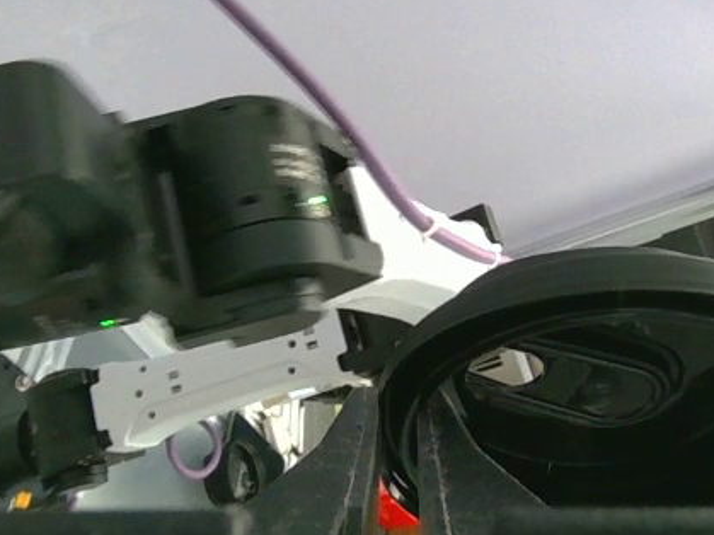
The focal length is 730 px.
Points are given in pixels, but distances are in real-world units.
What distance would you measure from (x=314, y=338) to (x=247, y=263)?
0.27m

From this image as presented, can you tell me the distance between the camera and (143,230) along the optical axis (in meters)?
0.23

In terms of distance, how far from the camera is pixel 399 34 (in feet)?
2.35

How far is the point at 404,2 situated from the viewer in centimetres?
69.4

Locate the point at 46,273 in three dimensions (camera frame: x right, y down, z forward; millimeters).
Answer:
(-90, 2, 222)

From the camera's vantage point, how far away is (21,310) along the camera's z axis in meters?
0.24

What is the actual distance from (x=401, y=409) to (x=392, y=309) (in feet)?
0.89

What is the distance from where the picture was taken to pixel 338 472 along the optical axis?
9.5 cm

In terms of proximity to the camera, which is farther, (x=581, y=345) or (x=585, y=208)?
(x=585, y=208)

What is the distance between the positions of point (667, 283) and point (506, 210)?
765mm

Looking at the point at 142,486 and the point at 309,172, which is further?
the point at 142,486

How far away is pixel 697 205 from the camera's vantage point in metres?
0.84

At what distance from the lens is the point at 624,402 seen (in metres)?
0.14

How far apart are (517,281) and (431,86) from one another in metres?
0.66

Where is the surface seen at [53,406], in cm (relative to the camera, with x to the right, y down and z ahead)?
(-22.5, 10.4, 55.9)

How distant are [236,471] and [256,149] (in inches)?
29.55

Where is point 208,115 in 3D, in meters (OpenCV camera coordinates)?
(-0.052, -0.054, 0.268)

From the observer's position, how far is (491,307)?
0.11 meters

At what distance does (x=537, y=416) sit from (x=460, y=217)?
0.33m

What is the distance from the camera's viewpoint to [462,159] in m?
0.81

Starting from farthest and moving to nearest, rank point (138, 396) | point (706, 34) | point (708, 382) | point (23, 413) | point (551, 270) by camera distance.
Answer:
point (706, 34)
point (23, 413)
point (138, 396)
point (708, 382)
point (551, 270)

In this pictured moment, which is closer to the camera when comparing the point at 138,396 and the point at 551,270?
the point at 551,270

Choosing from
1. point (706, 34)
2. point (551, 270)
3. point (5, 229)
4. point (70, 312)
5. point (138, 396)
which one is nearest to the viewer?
point (551, 270)
